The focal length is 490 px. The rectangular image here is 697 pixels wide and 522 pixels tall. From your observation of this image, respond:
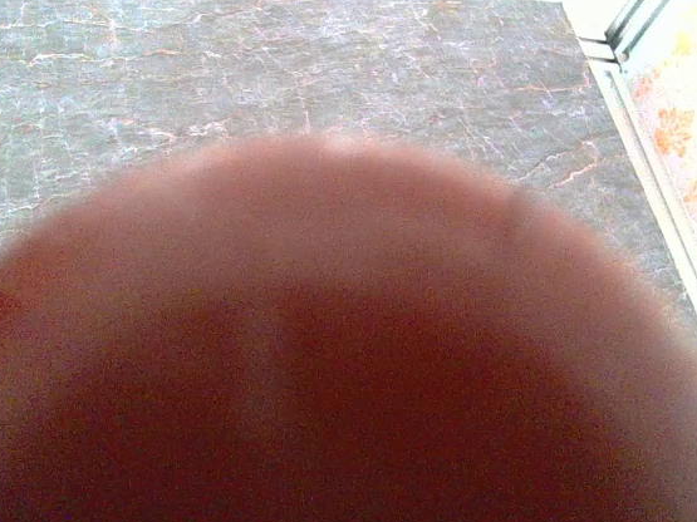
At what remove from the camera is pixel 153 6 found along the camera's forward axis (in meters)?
0.410

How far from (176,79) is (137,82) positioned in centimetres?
2.8

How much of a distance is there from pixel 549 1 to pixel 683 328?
36.5 centimetres

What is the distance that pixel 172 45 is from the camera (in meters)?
0.391

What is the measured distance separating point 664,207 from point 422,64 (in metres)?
0.242

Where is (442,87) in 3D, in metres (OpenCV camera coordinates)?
(0.080, -0.148, 0.417)

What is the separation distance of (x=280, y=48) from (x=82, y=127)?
0.555 feet

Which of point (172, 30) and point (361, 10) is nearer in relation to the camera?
point (172, 30)

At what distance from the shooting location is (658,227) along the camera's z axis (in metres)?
0.378

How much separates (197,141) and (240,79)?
7.1 centimetres

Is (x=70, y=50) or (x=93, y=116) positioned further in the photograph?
(x=70, y=50)

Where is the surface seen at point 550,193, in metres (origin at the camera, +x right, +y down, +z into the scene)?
(0.156, -0.052, 0.377)

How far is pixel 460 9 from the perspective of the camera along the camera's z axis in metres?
0.479

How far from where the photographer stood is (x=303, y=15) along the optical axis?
435mm

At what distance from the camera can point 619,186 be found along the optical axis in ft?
1.290

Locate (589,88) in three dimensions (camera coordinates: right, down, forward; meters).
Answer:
(0.223, -0.159, 0.451)

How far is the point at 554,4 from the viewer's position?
1.680 feet

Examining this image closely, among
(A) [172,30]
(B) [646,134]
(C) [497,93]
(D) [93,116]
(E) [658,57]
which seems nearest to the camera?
(D) [93,116]

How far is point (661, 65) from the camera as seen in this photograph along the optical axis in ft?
1.660

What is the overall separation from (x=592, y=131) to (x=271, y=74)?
0.902 ft

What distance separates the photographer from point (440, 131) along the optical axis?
391 millimetres

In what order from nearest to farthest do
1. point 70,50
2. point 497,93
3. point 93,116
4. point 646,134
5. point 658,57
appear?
point 93,116
point 70,50
point 497,93
point 646,134
point 658,57

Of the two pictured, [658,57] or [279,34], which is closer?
[279,34]
